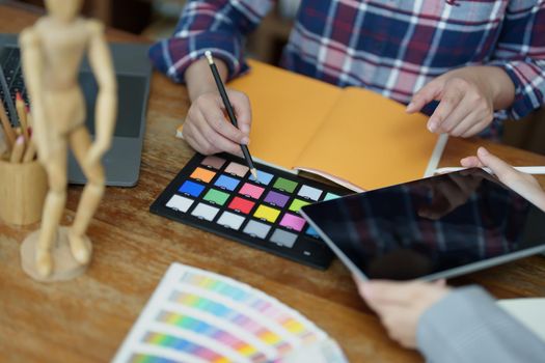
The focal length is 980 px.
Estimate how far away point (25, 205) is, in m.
1.131
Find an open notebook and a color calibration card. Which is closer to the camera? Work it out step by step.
Open notebook: pixel (335, 130), depth ≈ 137.1 cm
Color calibration card: pixel (249, 205), depth ≈ 121.0 cm
Depths: 121.0 < 137.1
Closer to the camera: color calibration card
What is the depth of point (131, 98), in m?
1.406
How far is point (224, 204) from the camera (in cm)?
120.7
